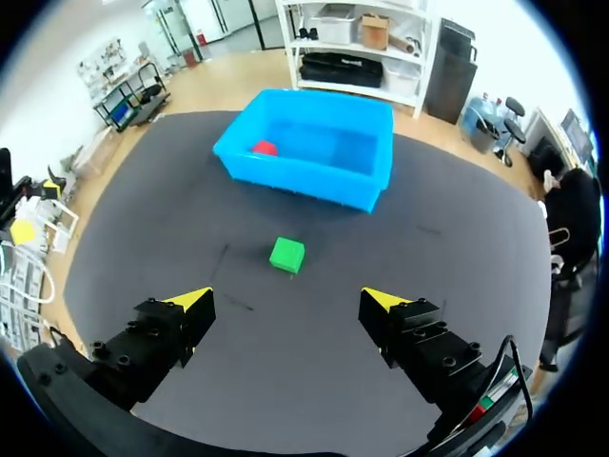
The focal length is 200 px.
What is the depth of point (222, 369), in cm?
18.9
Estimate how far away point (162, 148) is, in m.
0.391
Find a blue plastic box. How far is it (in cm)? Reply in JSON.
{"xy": [333, 138], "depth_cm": 31.9}
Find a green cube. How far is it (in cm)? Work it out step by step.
Position in the image: (288, 252)
Endpoints: (273, 250), (301, 259)
Size in pixels = √((301 - 273)² + (259 - 250)²) = 29 px
True size ≈ 3.2 cm
Depth = focal length × true size / size in pixels = 200 × 3.2 / 29 = 22.1 cm
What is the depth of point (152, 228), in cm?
29.0
